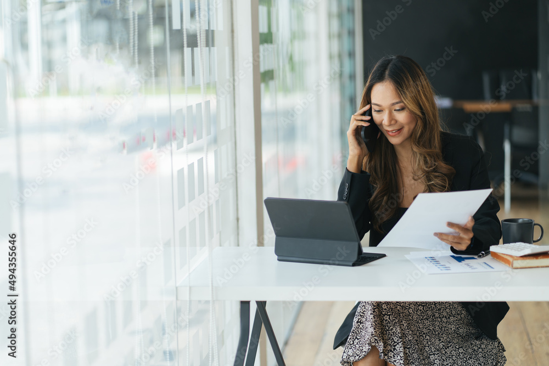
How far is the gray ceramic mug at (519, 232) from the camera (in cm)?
498.0
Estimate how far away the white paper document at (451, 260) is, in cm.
482.3
